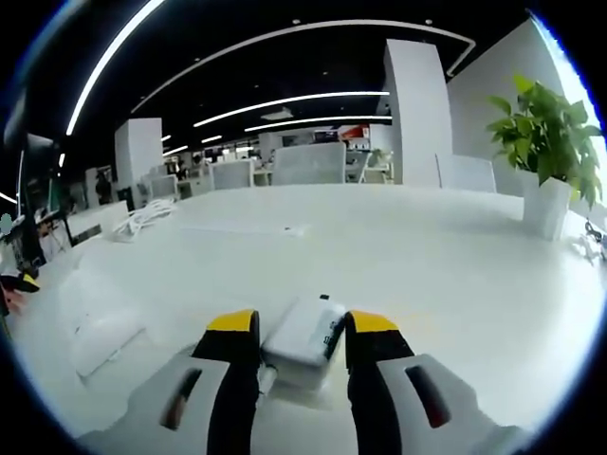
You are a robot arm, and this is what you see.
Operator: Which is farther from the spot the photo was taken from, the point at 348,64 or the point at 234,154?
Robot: The point at 234,154.
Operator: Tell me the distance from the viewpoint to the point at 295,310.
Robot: Approximately 10.7 centimetres.
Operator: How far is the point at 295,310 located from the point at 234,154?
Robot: Approximately 542.6 centimetres.
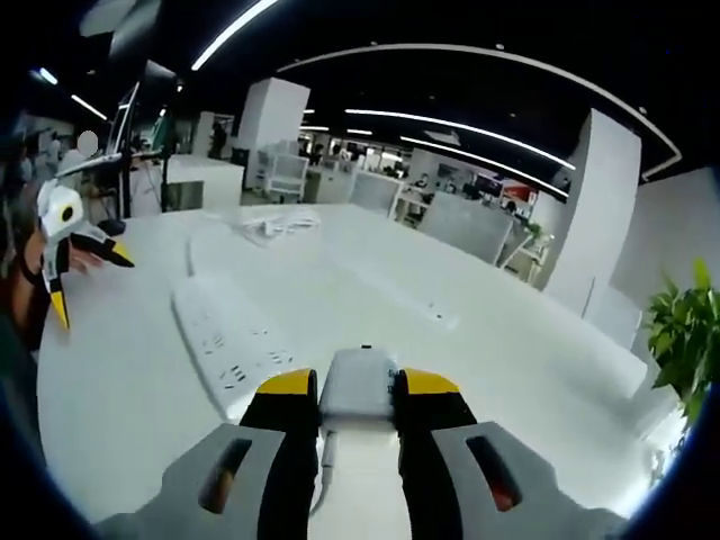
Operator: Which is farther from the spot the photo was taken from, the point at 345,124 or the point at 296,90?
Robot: The point at 345,124.
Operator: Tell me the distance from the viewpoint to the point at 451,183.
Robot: Approximately 451.1 centimetres.
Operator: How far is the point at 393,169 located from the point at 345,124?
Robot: Approximately 160.1 centimetres.
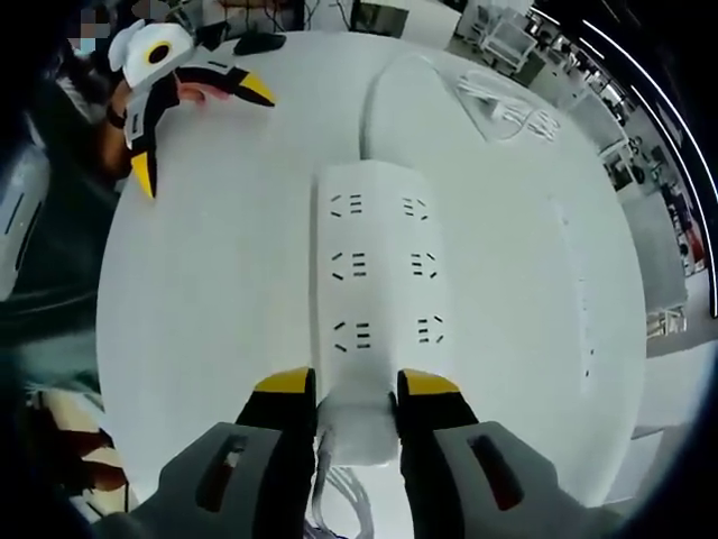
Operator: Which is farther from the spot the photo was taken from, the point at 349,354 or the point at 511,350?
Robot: The point at 511,350.
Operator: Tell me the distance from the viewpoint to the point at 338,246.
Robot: Approximately 16.7 centimetres.
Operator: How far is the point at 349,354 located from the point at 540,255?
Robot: Approximately 25.4 centimetres.
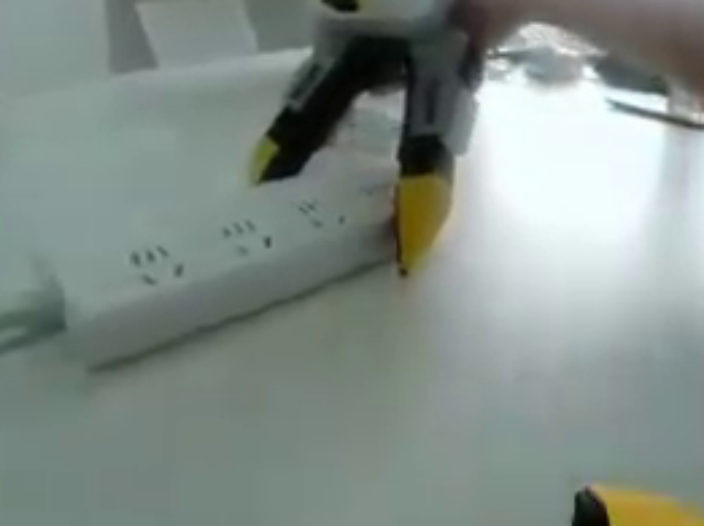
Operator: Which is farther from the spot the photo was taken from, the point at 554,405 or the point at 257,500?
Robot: The point at 554,405.
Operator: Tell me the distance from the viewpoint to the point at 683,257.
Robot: Approximately 31.5 centimetres.
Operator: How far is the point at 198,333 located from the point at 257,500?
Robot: Approximately 9.4 centimetres.
